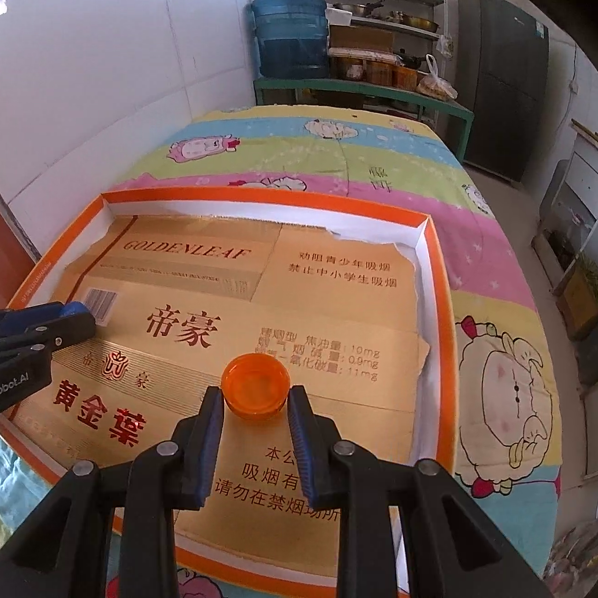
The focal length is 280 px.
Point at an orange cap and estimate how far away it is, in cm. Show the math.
Pixel: (255, 384)
Endpoints: (221, 381), (288, 391)
Size in the image = √((288 - 221)² + (391 - 381)²) = 68 px
True size ≈ 3.0 cm
Distance = focal length · true size / size in the image = 280 · 3.0 / 68 = 12.4 cm
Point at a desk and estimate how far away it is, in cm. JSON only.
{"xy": [306, 152], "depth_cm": 30.6}
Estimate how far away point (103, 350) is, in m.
0.164
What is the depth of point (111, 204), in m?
0.245
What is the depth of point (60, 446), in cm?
13.1
